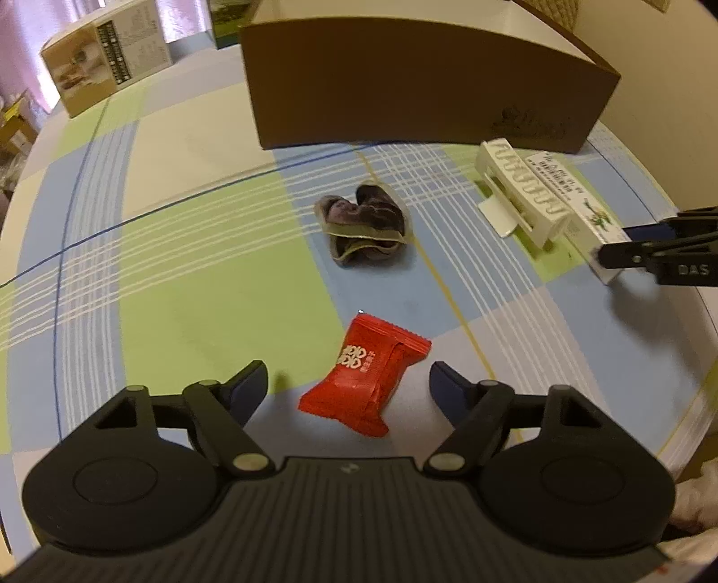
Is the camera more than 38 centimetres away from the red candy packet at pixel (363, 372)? no
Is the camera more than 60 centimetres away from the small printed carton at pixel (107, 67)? no
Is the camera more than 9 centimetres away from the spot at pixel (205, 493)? no
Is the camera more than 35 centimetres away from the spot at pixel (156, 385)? no
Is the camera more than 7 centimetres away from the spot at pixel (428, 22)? yes
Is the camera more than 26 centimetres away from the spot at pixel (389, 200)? no
